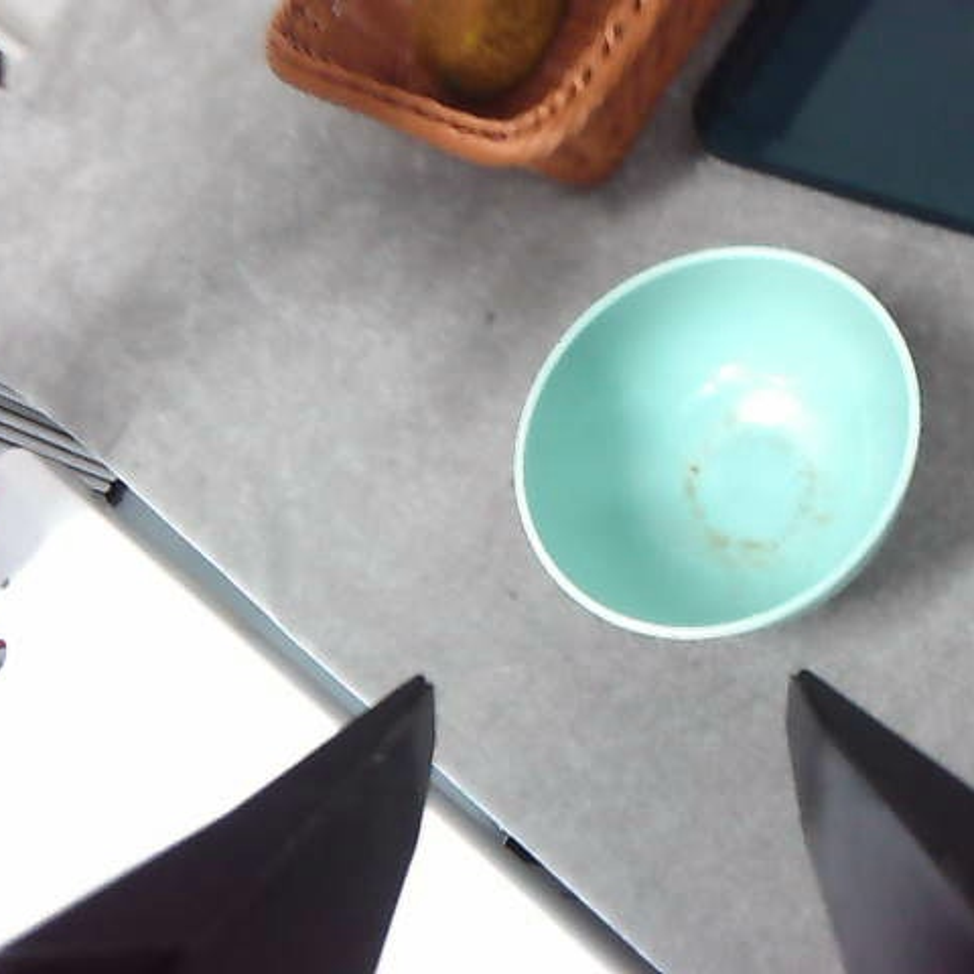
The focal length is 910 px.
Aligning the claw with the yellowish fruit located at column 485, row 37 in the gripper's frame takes 0.051 m to the left and 0.108 m up.
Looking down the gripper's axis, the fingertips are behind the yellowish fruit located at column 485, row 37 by 0.327 m.
